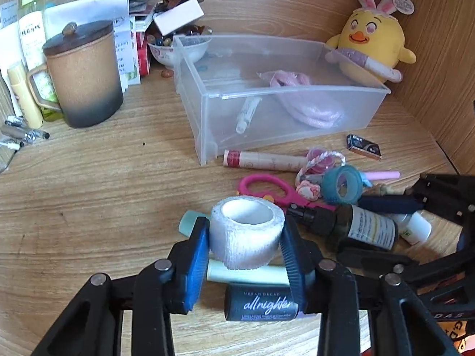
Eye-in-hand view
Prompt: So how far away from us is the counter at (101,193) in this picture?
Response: It's roughly 17.2 cm from the lens.

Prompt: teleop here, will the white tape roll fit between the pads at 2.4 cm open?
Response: No

